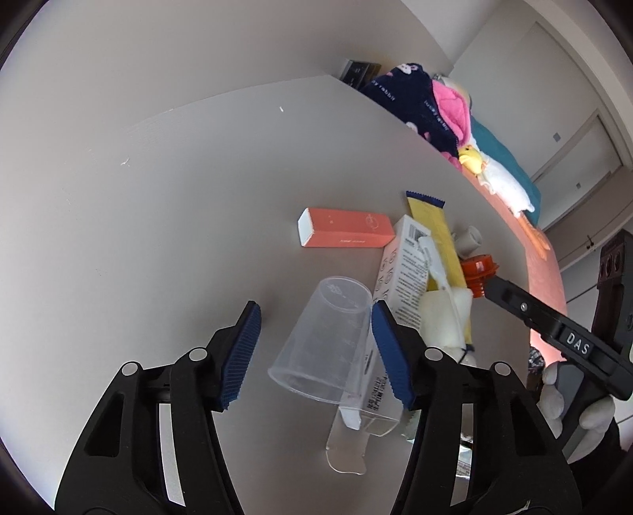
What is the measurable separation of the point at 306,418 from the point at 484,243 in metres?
0.293

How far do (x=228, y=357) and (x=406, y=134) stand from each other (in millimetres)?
373

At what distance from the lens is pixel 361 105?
1.051 feet

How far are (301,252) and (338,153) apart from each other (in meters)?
0.122

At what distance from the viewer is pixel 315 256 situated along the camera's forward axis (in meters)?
0.155

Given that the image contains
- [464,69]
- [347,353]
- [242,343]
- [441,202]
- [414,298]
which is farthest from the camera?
[464,69]

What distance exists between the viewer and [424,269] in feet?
0.491

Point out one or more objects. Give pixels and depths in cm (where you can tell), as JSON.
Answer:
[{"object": "grey tabletop", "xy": [158, 198], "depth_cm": 13.0}, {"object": "clear plastic measuring cup", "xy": [323, 349]}]

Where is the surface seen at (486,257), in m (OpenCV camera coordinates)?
(0.146, 0.004, 0.175)

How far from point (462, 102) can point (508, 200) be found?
1.206m

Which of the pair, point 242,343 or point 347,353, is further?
point 347,353

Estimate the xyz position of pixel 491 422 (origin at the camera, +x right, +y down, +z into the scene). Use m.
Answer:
(0.051, 0.050, 0.045)

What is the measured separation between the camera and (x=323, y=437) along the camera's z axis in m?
0.102

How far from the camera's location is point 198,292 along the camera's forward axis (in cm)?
11.6

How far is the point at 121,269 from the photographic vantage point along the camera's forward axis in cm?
10.2

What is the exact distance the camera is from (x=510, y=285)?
0.132 metres

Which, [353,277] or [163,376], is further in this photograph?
[353,277]

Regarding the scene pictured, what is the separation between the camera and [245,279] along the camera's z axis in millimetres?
131
